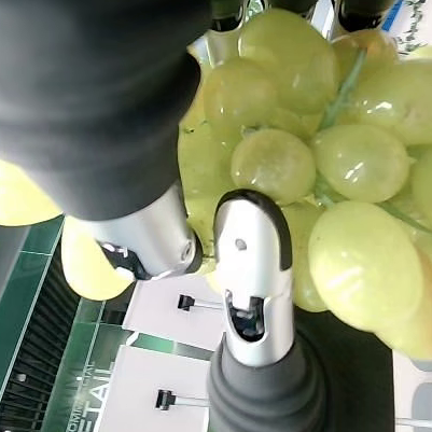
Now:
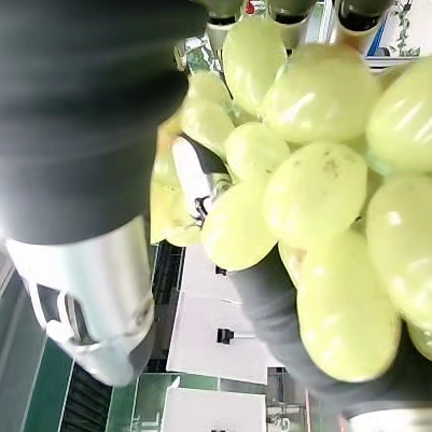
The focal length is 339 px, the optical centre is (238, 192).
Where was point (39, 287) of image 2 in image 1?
moved
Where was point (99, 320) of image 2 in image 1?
moved
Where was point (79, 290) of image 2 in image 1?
moved
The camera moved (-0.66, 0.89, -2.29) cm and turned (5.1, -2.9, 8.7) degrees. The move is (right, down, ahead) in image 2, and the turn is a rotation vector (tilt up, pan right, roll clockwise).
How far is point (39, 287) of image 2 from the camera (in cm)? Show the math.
Match in image 1: it moved, so can't triangulate
Depth by eye ≈ 10.0 cm
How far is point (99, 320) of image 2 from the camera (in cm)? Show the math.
Match in image 1: it moved, so can't triangulate
Depth by eye ≈ 10.3 cm
